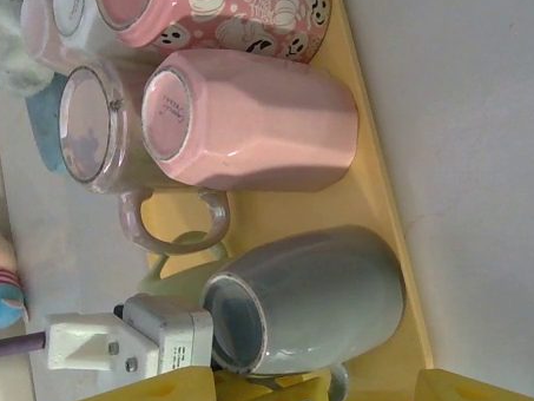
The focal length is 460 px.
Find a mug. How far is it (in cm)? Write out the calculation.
Pixel: (307, 302)
Edge pixels: (290, 237), (317, 368)
Apparent size = √((317 − 290)² + (368 − 237)²) = 134 px
Actual size ≈ 7.1 cm
Distance from the camera = focal length × actual size / apparent size = 460 × 7.1 / 134 = 24.4 cm
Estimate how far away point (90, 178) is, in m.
0.284
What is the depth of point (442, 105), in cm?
25.7
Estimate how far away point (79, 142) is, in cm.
29.2
